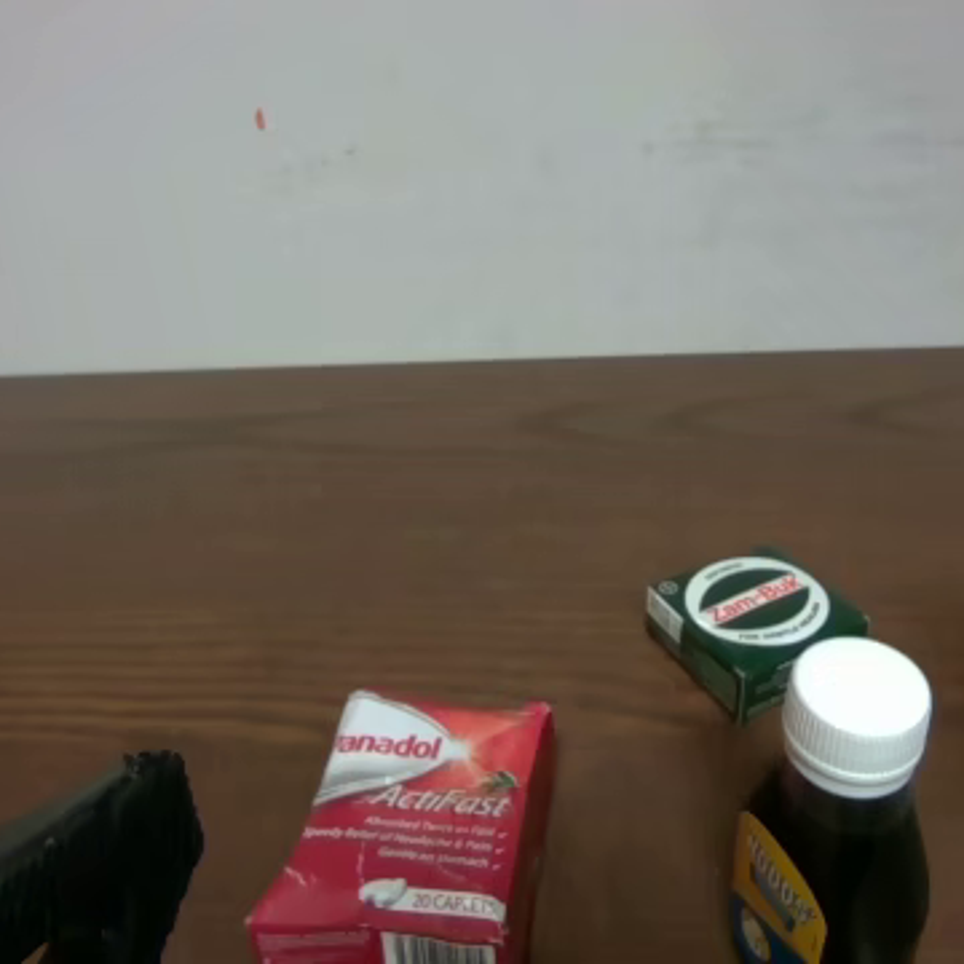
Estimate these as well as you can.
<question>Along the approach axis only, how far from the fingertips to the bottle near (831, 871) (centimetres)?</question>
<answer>6.6 cm</answer>
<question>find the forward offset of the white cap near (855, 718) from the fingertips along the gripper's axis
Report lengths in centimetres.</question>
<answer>6.9 cm</answer>
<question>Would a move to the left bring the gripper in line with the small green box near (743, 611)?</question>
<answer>no</answer>
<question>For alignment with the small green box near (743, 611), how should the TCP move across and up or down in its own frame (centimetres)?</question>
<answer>6.2 cm to the right; 12.2 cm down</answer>
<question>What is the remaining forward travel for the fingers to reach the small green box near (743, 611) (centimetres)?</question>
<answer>21.3 cm</answer>
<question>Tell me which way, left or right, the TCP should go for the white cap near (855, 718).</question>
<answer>right</answer>
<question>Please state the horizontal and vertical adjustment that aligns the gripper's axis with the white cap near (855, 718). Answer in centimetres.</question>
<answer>5.6 cm to the right; 5.0 cm down</answer>
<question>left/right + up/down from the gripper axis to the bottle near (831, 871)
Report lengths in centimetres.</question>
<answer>5.6 cm to the right; 9.2 cm down</answer>
